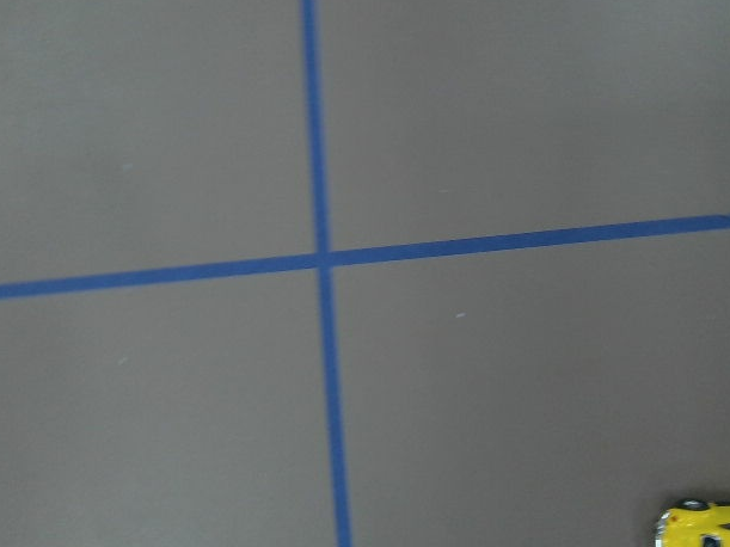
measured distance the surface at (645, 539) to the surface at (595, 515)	0.036 meters
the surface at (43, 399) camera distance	0.382 meters
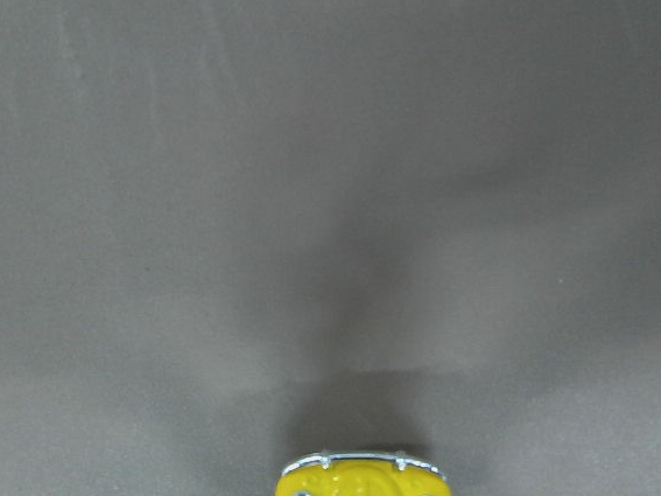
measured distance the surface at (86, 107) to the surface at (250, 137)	0.044 meters
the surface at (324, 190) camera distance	0.147 meters
